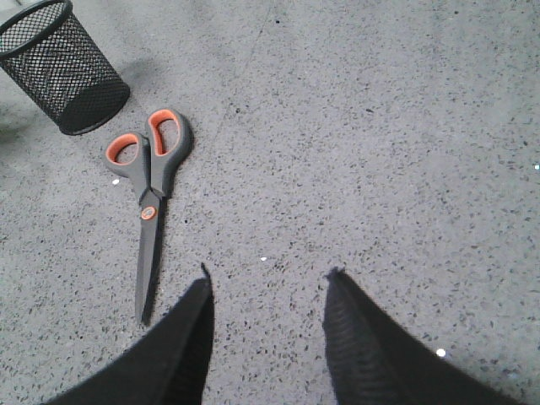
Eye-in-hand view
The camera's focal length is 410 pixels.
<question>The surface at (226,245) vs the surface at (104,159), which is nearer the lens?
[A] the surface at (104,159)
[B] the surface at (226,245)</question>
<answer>B</answer>
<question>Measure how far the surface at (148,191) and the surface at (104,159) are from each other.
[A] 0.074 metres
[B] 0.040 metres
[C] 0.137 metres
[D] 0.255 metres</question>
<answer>A</answer>
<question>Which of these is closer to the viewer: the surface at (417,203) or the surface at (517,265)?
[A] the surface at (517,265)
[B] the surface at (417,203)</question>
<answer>A</answer>
